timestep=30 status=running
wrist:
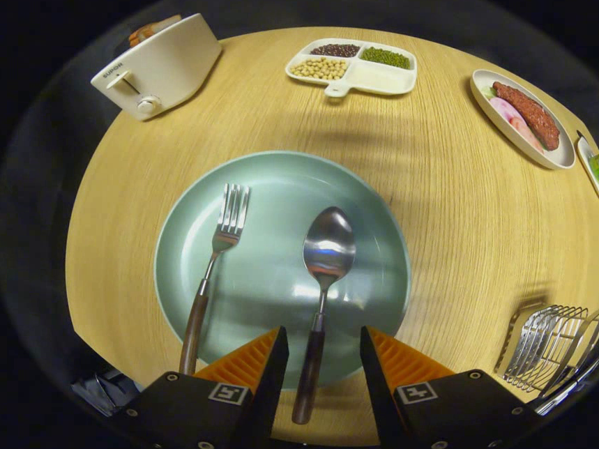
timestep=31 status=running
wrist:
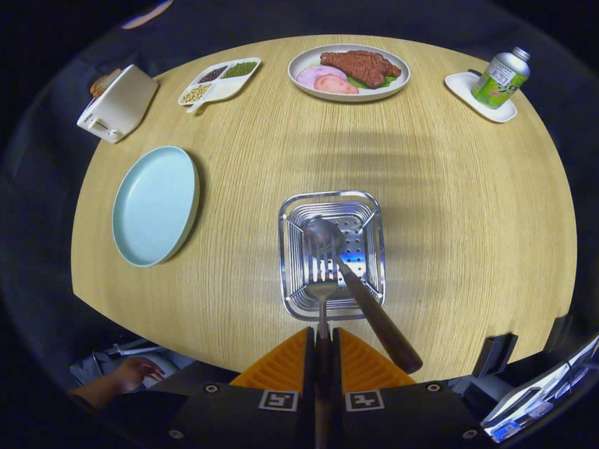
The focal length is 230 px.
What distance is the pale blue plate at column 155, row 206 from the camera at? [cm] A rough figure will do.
Roughly 32 cm from the viewpoint.

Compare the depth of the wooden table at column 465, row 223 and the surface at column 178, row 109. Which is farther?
The more distant is the surface at column 178, row 109.

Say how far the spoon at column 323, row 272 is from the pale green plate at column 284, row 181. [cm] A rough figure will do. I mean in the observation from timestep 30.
Best guess: 9 cm.

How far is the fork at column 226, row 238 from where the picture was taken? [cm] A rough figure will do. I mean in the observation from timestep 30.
Somewhere near 19 cm.

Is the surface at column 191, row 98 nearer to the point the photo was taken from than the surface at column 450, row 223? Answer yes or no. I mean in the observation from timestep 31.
no

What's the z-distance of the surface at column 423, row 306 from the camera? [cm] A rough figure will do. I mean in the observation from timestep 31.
Its depth is about 23 cm.

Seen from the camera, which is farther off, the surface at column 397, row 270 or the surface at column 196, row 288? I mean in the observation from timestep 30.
It would be the surface at column 196, row 288.

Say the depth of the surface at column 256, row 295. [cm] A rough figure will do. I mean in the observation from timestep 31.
Somewhere near 27 cm.

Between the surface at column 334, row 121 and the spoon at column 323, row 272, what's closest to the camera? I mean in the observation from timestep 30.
That would be the spoon at column 323, row 272.

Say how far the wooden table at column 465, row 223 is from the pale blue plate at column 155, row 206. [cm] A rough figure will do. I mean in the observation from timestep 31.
46 cm

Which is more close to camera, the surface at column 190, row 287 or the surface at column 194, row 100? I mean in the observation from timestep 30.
Should be the surface at column 190, row 287.

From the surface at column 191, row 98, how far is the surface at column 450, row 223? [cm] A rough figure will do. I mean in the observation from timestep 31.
approx 52 cm

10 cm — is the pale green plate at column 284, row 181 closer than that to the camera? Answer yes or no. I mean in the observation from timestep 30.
no

